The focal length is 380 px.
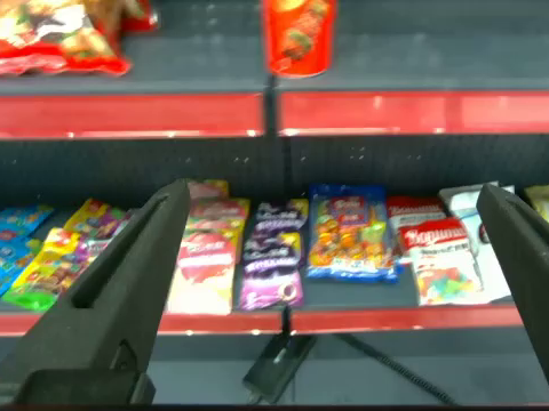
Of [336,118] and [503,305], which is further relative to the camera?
[503,305]

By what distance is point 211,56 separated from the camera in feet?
1.39

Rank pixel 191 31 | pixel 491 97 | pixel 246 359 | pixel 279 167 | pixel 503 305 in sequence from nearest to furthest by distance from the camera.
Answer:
pixel 491 97 → pixel 191 31 → pixel 503 305 → pixel 279 167 → pixel 246 359

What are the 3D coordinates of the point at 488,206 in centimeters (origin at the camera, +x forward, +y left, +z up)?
(11.9, -7.2, 0.0)

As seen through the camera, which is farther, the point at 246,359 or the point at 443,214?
the point at 246,359

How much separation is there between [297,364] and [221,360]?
0.20m

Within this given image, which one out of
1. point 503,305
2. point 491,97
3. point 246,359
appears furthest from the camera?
point 246,359

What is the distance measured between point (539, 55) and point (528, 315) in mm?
431

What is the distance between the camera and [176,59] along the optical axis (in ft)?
1.39

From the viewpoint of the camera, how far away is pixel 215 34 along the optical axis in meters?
0.47

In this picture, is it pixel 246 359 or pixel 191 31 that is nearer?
pixel 191 31

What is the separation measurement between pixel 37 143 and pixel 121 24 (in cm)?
42.2

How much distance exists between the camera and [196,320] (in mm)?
657

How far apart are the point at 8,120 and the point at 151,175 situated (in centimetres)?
43.3

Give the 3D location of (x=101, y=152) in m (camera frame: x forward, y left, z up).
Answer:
(0.798, 0.352, 0.108)

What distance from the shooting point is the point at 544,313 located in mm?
87

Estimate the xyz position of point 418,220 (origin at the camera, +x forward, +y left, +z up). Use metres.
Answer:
(0.734, -0.291, -0.032)

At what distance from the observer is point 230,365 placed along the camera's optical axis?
3.143 feet

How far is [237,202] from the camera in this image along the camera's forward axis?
2.683ft

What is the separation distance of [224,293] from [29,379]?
0.61m

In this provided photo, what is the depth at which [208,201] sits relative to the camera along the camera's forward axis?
32.49 inches

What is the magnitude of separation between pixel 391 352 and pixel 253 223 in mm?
537

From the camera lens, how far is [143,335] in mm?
93
